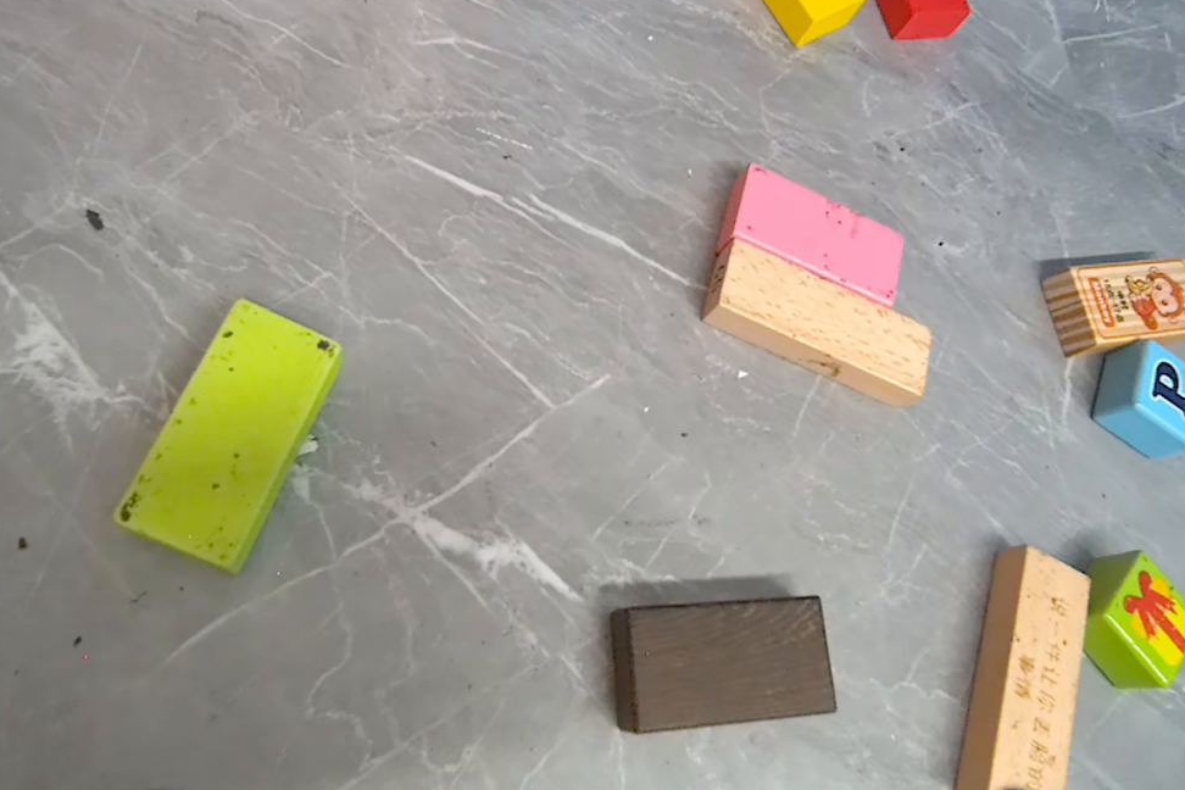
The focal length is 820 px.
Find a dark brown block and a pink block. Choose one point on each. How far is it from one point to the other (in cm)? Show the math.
Dark brown block: at (719, 665), depth ~ 22.3 cm
Pink block: at (814, 238), depth ~ 27.7 cm
Gap across the image ~ 12.3 cm
Depth gap = 27.7 - 22.3 = 5.4 cm
Total distance = sqrt(gap across the image**2 + depth gap**2) = sqrt(12.3**2 + 5.4**2) = 13.4 cm
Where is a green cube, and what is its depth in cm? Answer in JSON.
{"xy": [1139, 619], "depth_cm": 25.8}
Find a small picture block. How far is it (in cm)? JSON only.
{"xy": [1128, 305], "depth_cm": 30.6}
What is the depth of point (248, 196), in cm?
24.2
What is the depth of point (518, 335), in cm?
25.2
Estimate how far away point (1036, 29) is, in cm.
36.3
